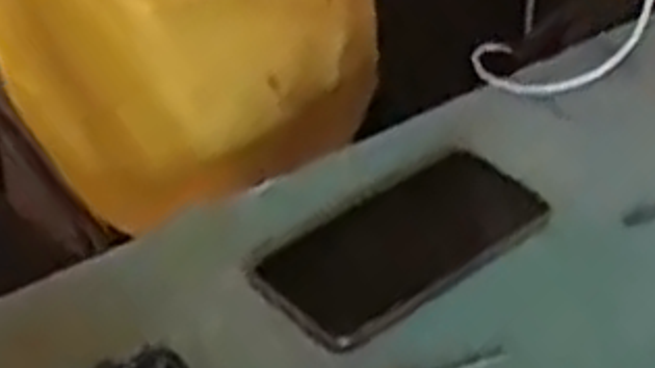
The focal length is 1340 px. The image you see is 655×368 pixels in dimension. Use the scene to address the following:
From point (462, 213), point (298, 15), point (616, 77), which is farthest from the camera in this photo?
point (298, 15)

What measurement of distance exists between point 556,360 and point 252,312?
0.156 m

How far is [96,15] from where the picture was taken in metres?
0.852

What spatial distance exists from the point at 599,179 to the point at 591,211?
2.7 centimetres

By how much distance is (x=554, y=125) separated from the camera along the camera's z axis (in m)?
0.805

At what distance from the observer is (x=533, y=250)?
2.386 ft

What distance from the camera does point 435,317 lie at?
0.683 meters

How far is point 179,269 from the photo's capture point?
0.714 metres

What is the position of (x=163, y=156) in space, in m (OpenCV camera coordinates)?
(-0.107, -0.018, 0.902)

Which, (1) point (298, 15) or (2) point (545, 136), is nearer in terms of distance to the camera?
(2) point (545, 136)

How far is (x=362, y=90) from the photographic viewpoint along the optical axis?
3.595 feet

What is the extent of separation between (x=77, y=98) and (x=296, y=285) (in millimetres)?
274

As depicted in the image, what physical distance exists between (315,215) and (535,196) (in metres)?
0.125

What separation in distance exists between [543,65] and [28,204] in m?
0.850

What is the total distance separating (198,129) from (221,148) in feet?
0.092

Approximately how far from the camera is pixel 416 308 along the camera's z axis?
0.686 metres

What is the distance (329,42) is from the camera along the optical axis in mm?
995

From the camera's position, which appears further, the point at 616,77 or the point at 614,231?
the point at 616,77

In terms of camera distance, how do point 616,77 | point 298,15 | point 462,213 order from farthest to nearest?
point 298,15, point 616,77, point 462,213

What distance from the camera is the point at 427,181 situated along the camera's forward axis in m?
0.756

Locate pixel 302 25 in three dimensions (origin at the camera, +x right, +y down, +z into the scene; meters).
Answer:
(-0.017, -0.110, 0.941)

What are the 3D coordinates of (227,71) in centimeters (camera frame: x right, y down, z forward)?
(-6.5, -7.4, 89.3)
